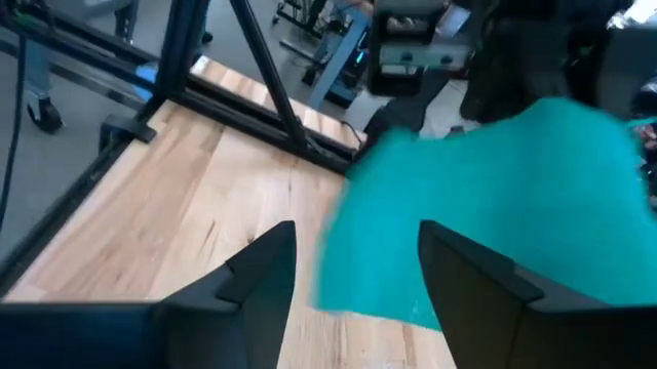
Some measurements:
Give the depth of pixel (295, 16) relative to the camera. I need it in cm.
Roughly 317.2 centimeters.

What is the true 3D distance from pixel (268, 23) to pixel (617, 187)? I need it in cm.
Around 334.3 centimeters, point to point.

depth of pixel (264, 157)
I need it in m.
Roughly 0.541 meters.

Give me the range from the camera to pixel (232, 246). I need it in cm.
The depth is 39.8 centimeters.

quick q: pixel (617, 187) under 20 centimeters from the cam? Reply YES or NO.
YES

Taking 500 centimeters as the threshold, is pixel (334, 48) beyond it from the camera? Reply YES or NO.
NO

